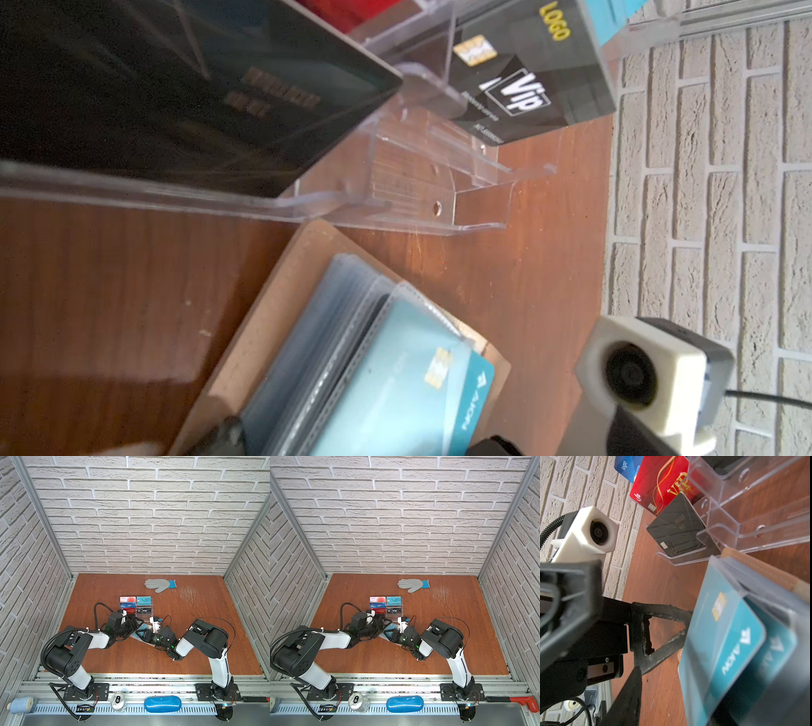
For a straight-on approach to the tan card holder at [264, 333], shift the end effector 4 cm to the left and 2 cm up.
The gap between the jaw tips and the teal credit card at [367, 419] is about 2 cm.
The camera is separated from the tan card holder at [264, 333] by 10 cm.
